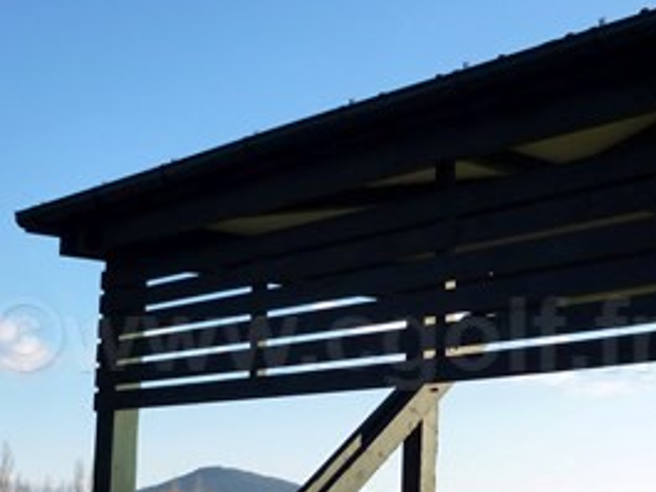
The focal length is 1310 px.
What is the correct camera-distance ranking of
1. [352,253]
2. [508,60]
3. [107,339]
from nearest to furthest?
[508,60] < [352,253] < [107,339]

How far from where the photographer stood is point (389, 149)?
7957mm

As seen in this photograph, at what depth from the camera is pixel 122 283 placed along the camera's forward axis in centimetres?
979

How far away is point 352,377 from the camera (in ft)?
26.1

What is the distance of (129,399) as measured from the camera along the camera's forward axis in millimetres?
9336

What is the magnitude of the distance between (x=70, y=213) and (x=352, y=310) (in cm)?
273

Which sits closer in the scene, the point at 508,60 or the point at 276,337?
the point at 508,60

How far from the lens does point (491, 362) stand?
7060 millimetres

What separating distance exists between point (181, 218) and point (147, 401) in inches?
52.5

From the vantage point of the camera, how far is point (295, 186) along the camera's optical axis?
27.8ft

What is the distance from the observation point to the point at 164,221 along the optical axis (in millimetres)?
9337

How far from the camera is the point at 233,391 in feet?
28.5

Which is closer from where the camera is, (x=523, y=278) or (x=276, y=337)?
(x=523, y=278)

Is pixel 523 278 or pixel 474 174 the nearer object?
pixel 523 278

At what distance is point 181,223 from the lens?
9.20 m

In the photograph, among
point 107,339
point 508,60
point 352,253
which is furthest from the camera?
point 107,339

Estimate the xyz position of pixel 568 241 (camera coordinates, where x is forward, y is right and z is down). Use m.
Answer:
(6.84, 1.25, -0.02)

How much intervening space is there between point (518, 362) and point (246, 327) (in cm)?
244

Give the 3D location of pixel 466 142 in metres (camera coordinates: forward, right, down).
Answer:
(7.49, 0.79, -0.59)

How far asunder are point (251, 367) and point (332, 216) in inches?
45.4

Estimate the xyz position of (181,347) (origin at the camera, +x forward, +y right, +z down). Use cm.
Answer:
(923, -104, 72)

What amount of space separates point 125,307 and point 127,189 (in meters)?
1.04

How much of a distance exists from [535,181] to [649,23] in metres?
1.22
